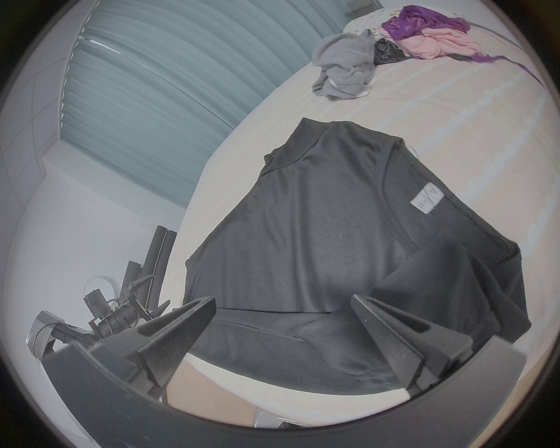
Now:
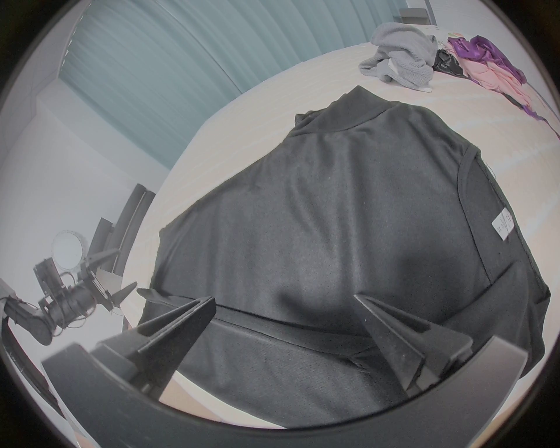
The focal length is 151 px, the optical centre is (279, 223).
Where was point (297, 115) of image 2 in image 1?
[265, 156]
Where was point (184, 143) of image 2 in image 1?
[193, 182]
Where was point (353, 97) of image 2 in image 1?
[300, 130]
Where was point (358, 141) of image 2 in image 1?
[304, 167]
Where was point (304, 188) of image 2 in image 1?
[273, 213]
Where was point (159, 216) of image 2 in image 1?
[183, 252]
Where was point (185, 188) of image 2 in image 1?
[200, 226]
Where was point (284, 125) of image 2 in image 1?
[262, 162]
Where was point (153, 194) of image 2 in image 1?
[175, 233]
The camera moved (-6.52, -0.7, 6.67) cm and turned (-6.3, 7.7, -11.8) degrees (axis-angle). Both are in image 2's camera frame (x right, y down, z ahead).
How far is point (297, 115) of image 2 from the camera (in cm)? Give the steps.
In image 1: (265, 156)
Lens distortion: too large to triangulate
Depth ≈ 21.9 cm
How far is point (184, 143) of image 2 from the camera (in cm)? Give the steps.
In image 1: (193, 182)
Lens distortion: too large to triangulate
Depth ≈ 160.9 cm
